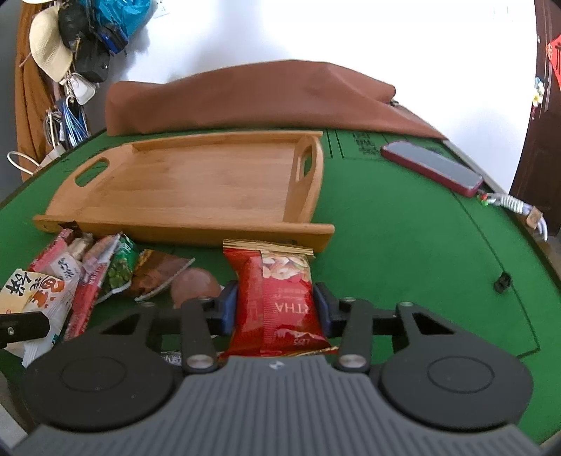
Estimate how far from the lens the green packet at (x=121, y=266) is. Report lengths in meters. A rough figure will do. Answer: 0.18 m
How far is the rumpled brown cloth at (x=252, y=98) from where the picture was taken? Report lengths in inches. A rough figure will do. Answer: 21 in
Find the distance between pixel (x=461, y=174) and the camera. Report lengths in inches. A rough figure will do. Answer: 12 in
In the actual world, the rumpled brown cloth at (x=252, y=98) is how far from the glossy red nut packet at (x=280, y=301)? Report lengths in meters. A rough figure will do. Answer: 0.53 m
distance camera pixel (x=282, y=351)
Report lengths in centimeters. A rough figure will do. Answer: 11 cm
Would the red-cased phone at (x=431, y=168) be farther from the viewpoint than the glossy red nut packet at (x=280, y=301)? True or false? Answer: true
